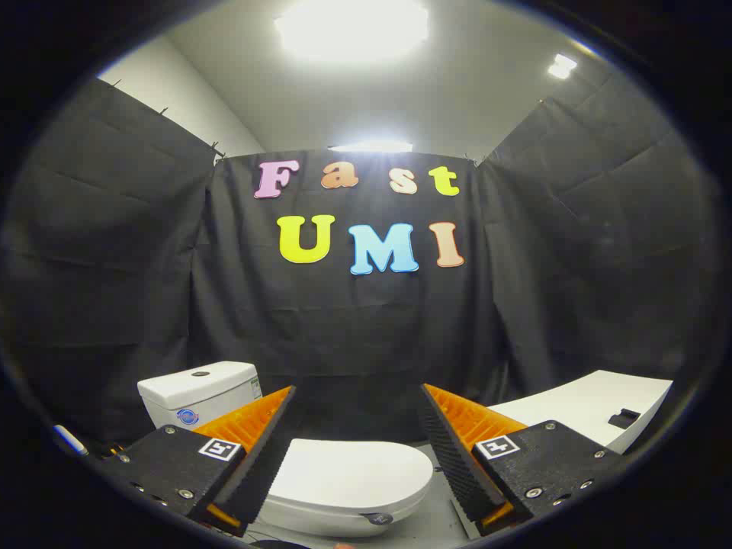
Depth-wise, the surface at (560, 383) or the surface at (306, 205): which comes first?
Answer: The surface at (560, 383).
How far from the camera would you say the surface at (438, 113) is?
Answer: About 238 centimeters.
depth from camera for the surface at (268, 303)
Answer: About 119 centimeters.
Along the viewing direction, how far away is the surface at (357, 418)?
Answer: About 108 centimeters.
Between the surface at (224, 201) and the surface at (357, 418), what's the distance?
Answer: About 159 centimeters.
In this picture, how far from the camera is the surface at (284, 202)?
Answer: About 134 centimeters.
